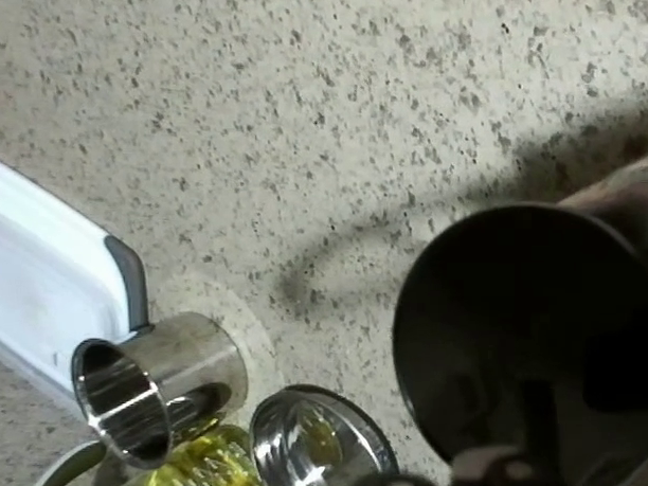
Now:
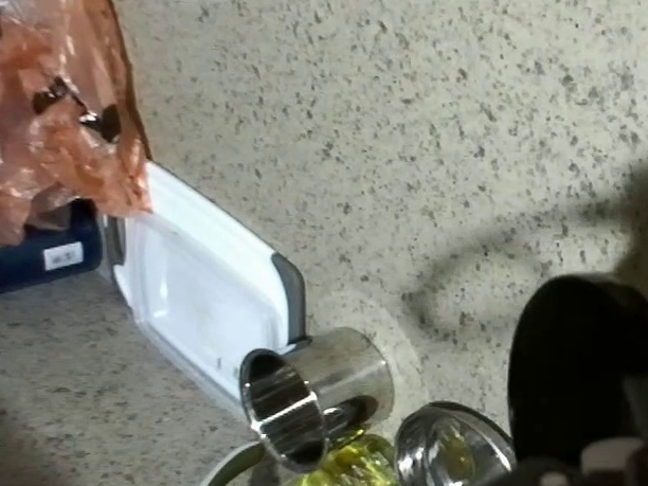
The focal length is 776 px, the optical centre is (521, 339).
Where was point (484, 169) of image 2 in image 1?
[325, 137]
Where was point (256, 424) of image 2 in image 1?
[94, 420]
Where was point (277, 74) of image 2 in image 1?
[96, 39]
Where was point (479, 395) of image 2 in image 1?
[335, 375]
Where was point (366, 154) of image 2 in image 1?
[200, 124]
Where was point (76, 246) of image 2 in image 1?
out of view
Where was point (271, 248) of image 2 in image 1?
[103, 230]
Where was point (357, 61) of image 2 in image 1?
[182, 24]
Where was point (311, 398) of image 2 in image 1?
[153, 389]
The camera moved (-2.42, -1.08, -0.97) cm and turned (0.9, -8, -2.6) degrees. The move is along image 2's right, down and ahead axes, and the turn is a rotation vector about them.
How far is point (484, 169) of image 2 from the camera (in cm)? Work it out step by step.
Match in image 1: (325, 137)
Lens distortion: small
Corrected for the turn = (325, 137) rotated by (-0.9, 8, 2.6) degrees = (446, 149)
Disparity in x = 446 - 484 = -38 px
Pixels from centre = 446 - 521 = -75 px
Depth = (focal length × move right - pixels from centre × move ahead) / disparity = (776 × (-2.42) - (-75) × (-0.97)) / (-38) = (-1877.92 - 72.75) / (-38) = -1950.67 / (-38) = 51.3 cm
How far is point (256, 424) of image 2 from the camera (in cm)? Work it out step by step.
Match in image 1: (94, 420)
Lens distortion: small
Corrected for the turn = (94, 420) rotated by (-0.9, 8, 2.6) degrees = (222, 411)
Disparity in x = 222 - 256 = -34 px
Pixels from centre = 222 - 521 = -299 px
Depth = (focal length × move right - pixels from centre × move ahead) / disparity = (776 × (-2.42) - (-299) × (-0.97)) / (-34) = (-1877.92 - 290.03) / (-34) = -2167.95 / (-34) = 63.8 cm
